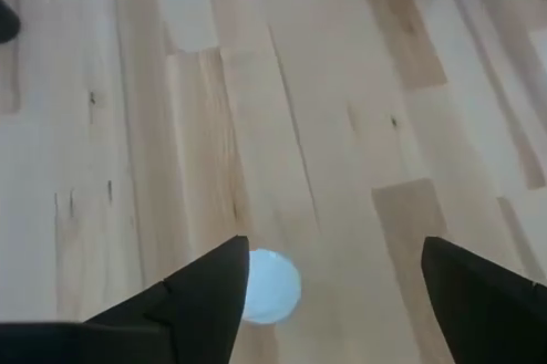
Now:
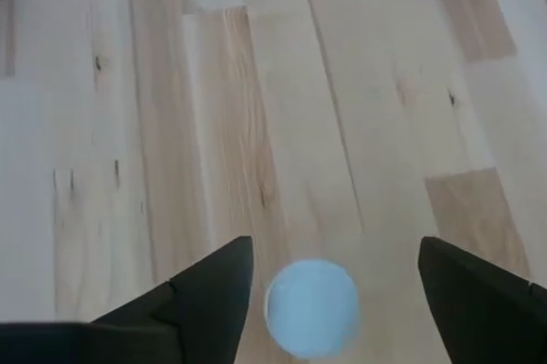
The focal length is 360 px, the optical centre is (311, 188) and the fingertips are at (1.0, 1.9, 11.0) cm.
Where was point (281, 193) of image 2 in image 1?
[251, 205]
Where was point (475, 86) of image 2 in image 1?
[413, 111]
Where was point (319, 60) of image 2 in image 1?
[282, 92]
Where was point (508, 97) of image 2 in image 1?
[441, 119]
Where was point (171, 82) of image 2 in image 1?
[156, 113]
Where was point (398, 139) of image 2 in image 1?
[349, 157]
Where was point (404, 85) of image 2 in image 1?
[354, 112]
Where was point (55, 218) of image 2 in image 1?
[57, 233]
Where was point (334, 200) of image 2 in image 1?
[296, 209]
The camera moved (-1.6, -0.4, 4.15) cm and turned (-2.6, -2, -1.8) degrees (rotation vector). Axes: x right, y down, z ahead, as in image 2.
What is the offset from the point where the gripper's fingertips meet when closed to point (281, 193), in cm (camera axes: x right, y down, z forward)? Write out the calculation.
Match in image 1: (251, 205)
Lens distortion: small
Corrected for the turn = (251, 205) rotated by (2.6, 2, 1.8) degrees = (264, 187)
Shift in x = 264 − 281 = -17 px
Pixels from centre = 264 − 311 = -47 px
Depth = (focal length × move right − pixels from centre × move ahead) ÷ shift = (360 × (-1.6) − (-47) × 4.15) ÷ (-17) = (-576 − (-195.05)) ÷ (-17) = -380.95 ÷ (-17) = 22.4 cm
Right of the camera = (x − centre x) × depth ÷ focal length = (281 − 311) × 22.4 ÷ 360 = -1.9 cm
Down from the camera = (y − centre y) × depth ÷ focal length = (193 − 188) × 22.4 ÷ 360 = 0.3 cm
Offset = (right, down, depth) − fingertips = (-1.9, 0.3, 22.4) − (1.0, 1.9, 11.0) = (-2.9, -1.6, 11.4) cm
Between the fingers? no
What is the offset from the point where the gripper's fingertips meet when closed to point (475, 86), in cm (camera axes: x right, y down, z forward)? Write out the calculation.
Match in image 1: (413, 111)
Lens distortion: small
Corrected for the turn = (413, 111) rotated by (2.6, 2, 1.8) degrees = (431, 96)
Shift in x = 431 − 475 = -44 px
Pixels from centre = 431 − 311 = 120 px
Depth = (focal length × move right − pixels from centre × move ahead) ÷ shift = (360 × (-1.6) − 120 × 4.15) ÷ (-44) = (-576 − 498) ÷ (-44) = -1074 ÷ (-44) = 24.4 cm
Right of the camera = (x − centre x) × depth ÷ focal length = (475 − 311) × 24.4 ÷ 360 = 11.1 cm
Down from the camera = (y − centre y) × depth ÷ focal length = (86 − 188) × 24.4 ÷ 360 = -6.9 cm
Offset = (right, down, depth) − fingertips = (11.1, -6.9, 24.4) − (1.0, 1.9, 11.0) = (10.1, -8.8, 13.4) cm
Between the fingers? no
